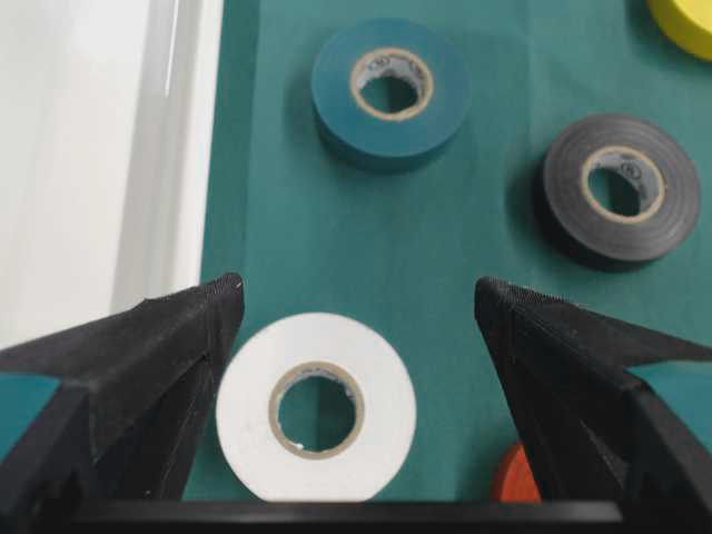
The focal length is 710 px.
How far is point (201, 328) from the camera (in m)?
0.134
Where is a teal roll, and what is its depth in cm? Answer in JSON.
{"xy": [382, 141], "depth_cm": 30.8}
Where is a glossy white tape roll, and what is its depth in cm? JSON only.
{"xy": [305, 345], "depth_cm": 27.5}
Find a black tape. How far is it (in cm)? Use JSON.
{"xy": [626, 145], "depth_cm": 31.5}
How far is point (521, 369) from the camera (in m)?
0.140
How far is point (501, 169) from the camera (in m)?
0.327
